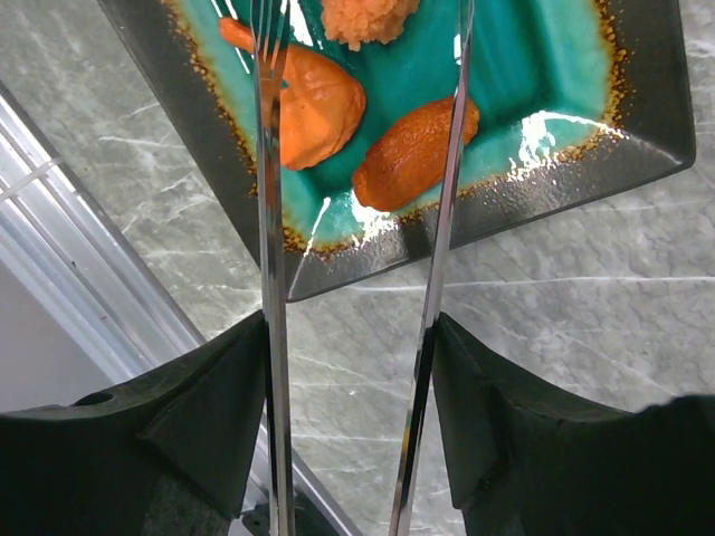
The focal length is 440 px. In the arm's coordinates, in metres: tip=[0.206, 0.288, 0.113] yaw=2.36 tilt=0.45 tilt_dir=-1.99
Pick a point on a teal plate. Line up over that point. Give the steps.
Teal plate: at (579, 89)
Spot straight below the gripper: (384, 230)
Error right in the image ≈ 0.082 m
Error up in the image ≈ 0.067 m
Image right, in the arm's axes = (cos(yaw), sin(yaw)) = (cos(2.36), sin(2.36)) = (-0.710, 0.704)
Image up, in the arm's axes = (-sin(yaw), cos(yaw)) = (-0.704, -0.710)
Move = error right · image right + error up · image up = 0.082 · (-0.710, 0.704) + 0.067 · (-0.704, -0.710) = (-0.105, 0.010) m
Target = tip + move = (0.206, 0.288) + (-0.105, 0.010) = (0.101, 0.298) m
Length of the move = √((-0.105)² + 0.010²) = 0.105 m
Already lined up (within 0.02 m)? 0.105 ≥ 0.02, so no
